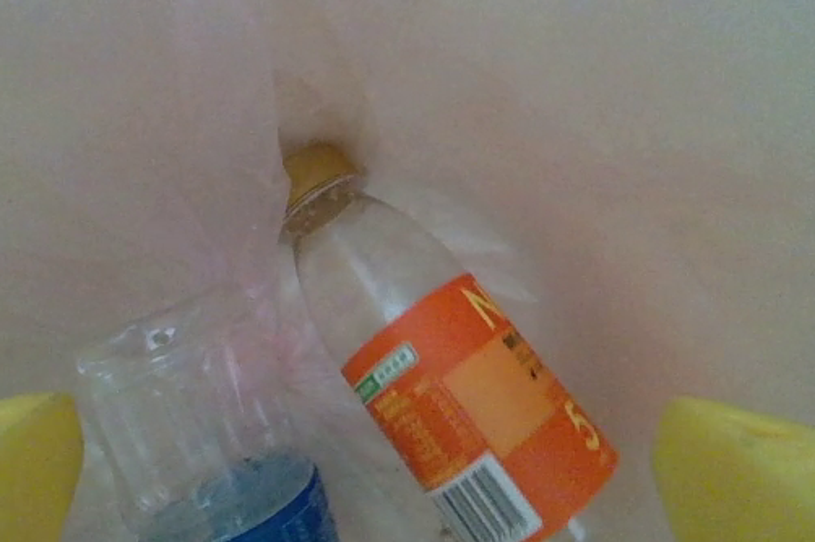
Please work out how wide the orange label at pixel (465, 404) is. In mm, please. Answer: 82 millimetres
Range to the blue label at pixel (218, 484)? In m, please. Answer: 0.232 metres
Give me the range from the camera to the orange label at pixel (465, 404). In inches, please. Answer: 8.3 inches
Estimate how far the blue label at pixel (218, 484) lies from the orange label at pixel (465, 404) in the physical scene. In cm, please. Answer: 9.7 centimetres
